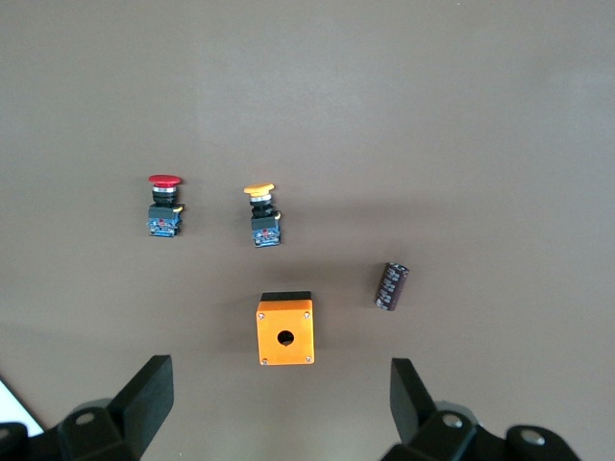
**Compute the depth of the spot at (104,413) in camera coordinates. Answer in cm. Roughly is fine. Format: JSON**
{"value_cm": 11}

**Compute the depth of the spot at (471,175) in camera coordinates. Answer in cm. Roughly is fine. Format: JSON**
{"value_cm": 50}

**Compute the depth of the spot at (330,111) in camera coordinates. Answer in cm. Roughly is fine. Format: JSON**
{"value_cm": 47}

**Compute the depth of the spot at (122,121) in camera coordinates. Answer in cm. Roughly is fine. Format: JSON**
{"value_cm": 47}

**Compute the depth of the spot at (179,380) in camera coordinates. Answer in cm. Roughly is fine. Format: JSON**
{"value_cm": 57}

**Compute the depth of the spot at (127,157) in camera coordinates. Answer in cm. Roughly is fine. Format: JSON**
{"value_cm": 49}

